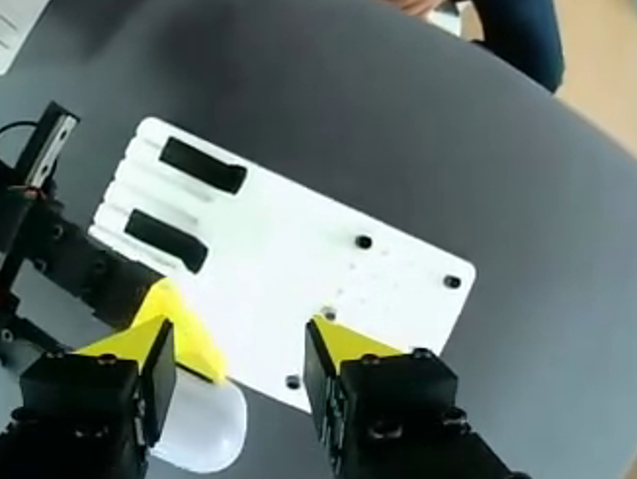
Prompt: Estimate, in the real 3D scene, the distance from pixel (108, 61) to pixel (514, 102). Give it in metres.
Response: Looks like 0.370m.

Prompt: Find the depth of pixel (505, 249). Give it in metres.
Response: About 0.333m.

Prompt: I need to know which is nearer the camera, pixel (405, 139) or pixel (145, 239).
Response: Pixel (145, 239) is nearer.

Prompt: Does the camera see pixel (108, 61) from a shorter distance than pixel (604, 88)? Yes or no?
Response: Yes

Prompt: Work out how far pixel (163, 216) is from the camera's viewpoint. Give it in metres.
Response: 0.302m, roughly.

